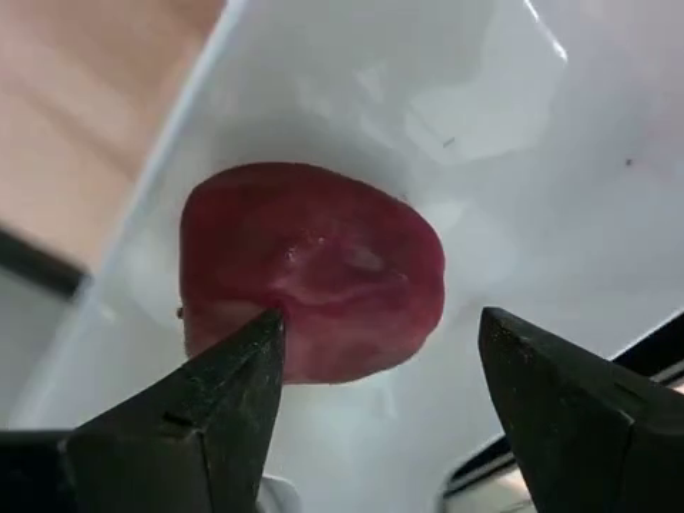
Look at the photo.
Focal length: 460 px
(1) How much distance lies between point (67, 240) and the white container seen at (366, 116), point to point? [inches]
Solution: 4.9
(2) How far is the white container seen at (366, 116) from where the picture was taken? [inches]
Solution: 5.8
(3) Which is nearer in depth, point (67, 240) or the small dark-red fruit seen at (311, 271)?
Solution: small dark-red fruit seen at (311, 271)
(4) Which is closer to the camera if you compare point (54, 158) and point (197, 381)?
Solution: point (197, 381)
